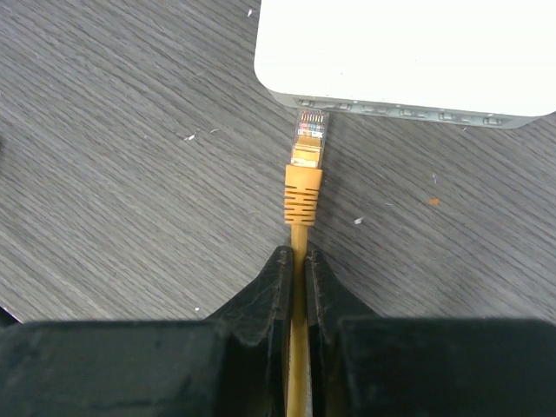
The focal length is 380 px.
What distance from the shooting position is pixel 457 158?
0.138 meters

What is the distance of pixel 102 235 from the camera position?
0.559ft

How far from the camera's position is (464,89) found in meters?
0.116

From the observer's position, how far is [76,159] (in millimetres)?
172

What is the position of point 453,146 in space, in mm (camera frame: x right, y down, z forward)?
(67, -24, 138)

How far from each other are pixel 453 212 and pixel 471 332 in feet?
0.384

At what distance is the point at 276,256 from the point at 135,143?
0.082 meters

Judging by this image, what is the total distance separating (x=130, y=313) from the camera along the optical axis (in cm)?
16.9

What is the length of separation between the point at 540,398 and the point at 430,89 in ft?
0.355

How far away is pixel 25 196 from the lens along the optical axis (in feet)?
0.584

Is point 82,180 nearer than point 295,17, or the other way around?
point 295,17

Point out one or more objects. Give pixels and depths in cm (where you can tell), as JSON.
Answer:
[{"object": "plug", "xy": [308, 139], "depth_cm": 13.6}, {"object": "switch", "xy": [420, 52], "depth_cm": 11.8}, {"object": "orange cable", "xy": [298, 236]}]

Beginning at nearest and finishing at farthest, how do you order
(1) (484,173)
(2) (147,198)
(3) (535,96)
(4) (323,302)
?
(4) (323,302), (3) (535,96), (1) (484,173), (2) (147,198)

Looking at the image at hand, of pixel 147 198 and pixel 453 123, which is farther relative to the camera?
pixel 147 198

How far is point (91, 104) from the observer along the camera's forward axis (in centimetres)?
17.0

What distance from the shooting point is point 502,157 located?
5.28 inches

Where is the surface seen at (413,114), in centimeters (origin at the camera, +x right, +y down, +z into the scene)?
(5.1, -3.5, 13.6)

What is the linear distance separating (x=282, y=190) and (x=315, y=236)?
0.023 m
